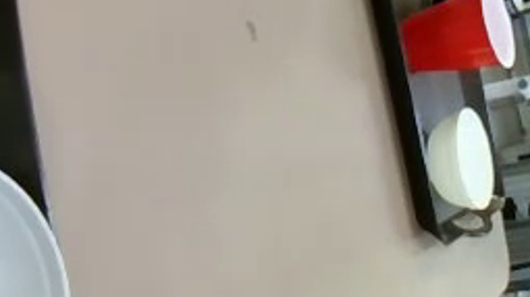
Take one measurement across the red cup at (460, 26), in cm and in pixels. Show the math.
Actual span ≈ 12.7 cm
Edges: (401, 30), (509, 24)
Span in pixels = √((509 − 401)² + (30 − 24)²) = 108 px
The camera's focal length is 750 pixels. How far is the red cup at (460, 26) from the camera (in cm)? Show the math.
Depth = focal length × actual span ÷ span in pixels = 750 × 12.7 ÷ 108 = 88.2 cm
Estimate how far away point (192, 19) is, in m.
0.53
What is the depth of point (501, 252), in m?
1.12
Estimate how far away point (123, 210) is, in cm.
43.5
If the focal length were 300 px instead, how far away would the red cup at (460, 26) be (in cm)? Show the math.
Depth = focal length × actual span ÷ span in pixels = 300 × 12.7 ÷ 108 = 35.3 cm
